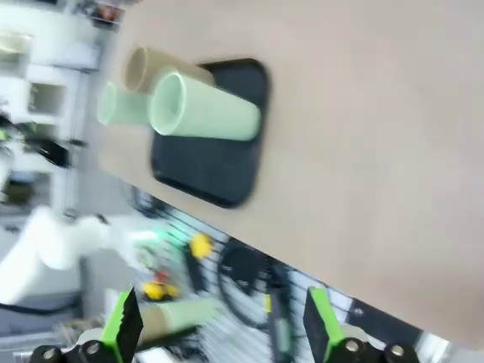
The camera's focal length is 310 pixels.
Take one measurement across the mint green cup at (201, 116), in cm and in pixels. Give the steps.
Physical size ~ 7.6 cm
Edge pixels: (194, 136), (214, 87)
Size in the image = sqrt((214 - 194)**2 + (136 - 87)**2) = 53 px
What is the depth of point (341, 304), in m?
0.527
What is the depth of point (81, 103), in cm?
373.7
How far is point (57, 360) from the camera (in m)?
0.084
